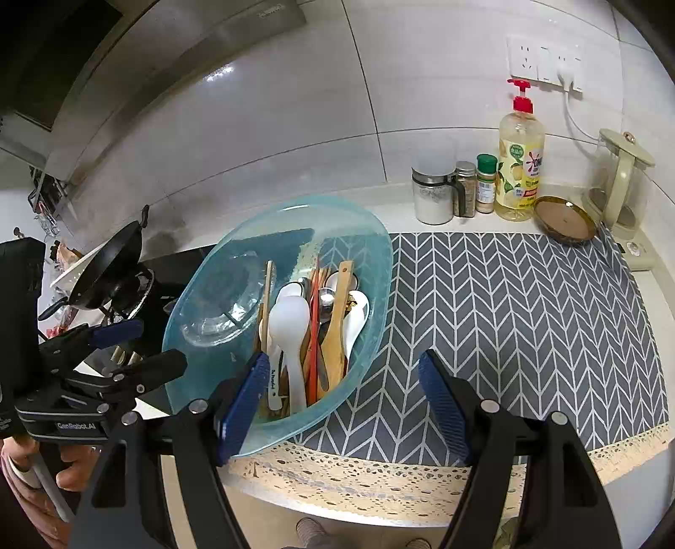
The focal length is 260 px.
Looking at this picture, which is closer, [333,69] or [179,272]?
[333,69]

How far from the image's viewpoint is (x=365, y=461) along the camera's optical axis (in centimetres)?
22.9

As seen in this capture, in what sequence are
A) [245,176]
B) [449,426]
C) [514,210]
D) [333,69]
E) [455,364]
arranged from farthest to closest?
1. [245,176]
2. [514,210]
3. [333,69]
4. [455,364]
5. [449,426]

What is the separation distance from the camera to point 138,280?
587mm

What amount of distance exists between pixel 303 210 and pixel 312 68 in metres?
0.28

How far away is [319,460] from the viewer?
23.8 centimetres

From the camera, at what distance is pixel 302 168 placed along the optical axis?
0.51 meters

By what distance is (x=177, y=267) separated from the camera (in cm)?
60.2

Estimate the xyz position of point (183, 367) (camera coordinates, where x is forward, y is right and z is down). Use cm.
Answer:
(13.1, -9.7, 4.9)

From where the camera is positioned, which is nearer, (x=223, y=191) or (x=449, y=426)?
(x=449, y=426)

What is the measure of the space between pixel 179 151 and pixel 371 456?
2.377ft

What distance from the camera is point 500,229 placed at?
41.0 centimetres

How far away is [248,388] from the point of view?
9.4 centimetres

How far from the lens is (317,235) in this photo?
1.584ft

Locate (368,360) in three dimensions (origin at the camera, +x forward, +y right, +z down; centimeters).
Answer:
(19.4, 2.0, 5.7)

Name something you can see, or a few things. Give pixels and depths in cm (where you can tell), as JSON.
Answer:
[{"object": "soap bottle", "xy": [521, 160], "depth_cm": 31.8}, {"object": "black pan", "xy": [112, 270]}, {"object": "grey chevron mat", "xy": [527, 317], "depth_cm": 28.6}, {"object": "white jar", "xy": [432, 192], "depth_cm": 40.5}, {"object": "glass kettle", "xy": [620, 181]}, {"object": "brown dish", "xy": [563, 220]}]

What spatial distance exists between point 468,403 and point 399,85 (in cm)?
47.9

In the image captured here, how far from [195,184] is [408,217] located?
1.768 feet
